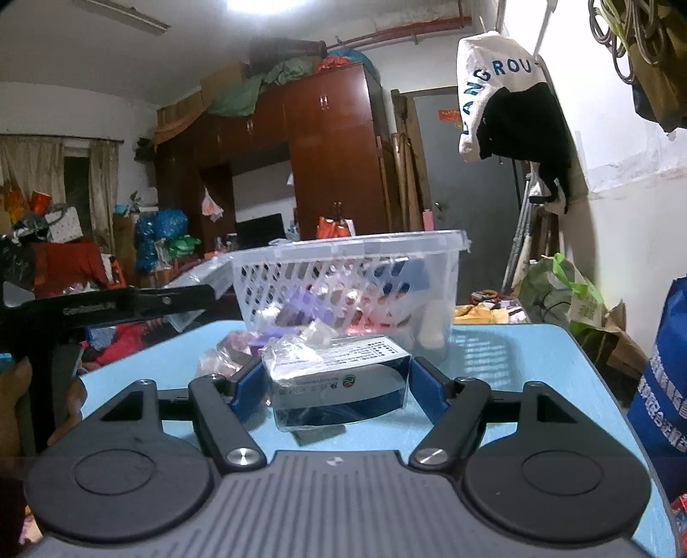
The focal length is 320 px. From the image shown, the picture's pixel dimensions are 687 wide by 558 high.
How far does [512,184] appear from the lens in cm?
228.8

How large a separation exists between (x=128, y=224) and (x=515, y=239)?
3.722m

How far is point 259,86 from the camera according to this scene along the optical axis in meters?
2.561

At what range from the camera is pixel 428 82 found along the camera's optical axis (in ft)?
8.215

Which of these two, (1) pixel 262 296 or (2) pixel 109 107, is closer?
(1) pixel 262 296

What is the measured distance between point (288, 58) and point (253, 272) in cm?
308.5

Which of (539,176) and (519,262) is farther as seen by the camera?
(519,262)

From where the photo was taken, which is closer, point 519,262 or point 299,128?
point 519,262

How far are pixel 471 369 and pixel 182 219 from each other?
335.4 cm

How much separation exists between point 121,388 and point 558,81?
155.3cm

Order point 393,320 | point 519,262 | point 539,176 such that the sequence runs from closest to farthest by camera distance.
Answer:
point 393,320, point 539,176, point 519,262

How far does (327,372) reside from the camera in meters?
0.114

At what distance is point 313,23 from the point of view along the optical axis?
96.03 inches

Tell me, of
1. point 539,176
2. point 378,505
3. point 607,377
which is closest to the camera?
point 378,505

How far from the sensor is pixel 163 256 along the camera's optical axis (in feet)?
9.491

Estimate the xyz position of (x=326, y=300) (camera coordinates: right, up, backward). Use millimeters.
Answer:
(-14, -14, -316)

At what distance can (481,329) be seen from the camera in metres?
0.378

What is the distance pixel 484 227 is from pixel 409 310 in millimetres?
2478

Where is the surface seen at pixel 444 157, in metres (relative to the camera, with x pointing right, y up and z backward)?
(0.869, 1.088, -2.437)

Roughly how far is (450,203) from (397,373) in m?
2.646

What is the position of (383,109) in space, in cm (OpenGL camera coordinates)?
(39.4, 162.6, -260.1)

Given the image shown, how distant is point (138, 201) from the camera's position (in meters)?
3.167

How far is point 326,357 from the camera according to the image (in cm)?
12.4
